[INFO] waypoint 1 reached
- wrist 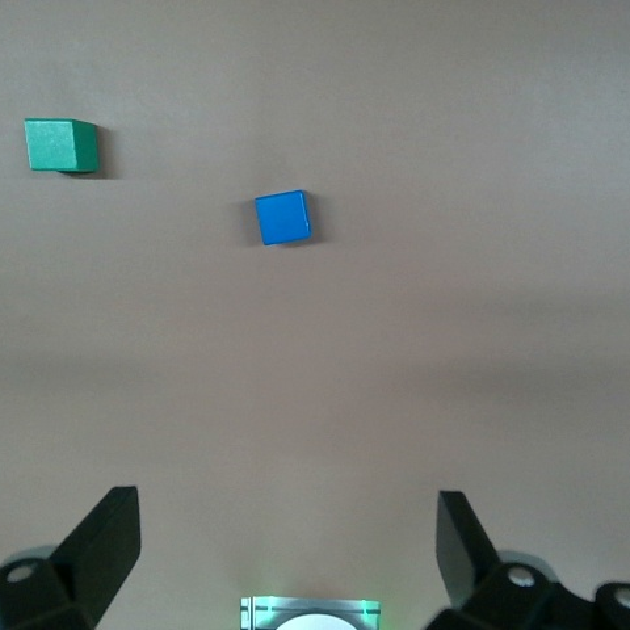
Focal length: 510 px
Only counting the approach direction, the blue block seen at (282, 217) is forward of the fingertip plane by 37.3 centimeters.
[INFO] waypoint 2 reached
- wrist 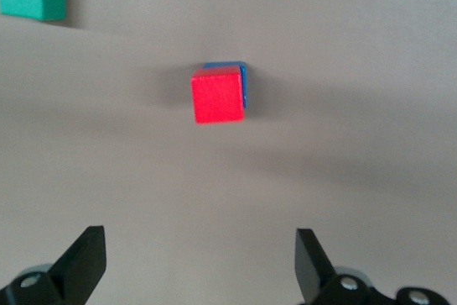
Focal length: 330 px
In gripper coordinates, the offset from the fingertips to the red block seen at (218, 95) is 0.6 centimeters right, 6.4 centimeters up and 16.2 centimeters forward.
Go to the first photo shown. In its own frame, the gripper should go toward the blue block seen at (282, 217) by 3.1 centimeters left and 12.0 centimeters up.
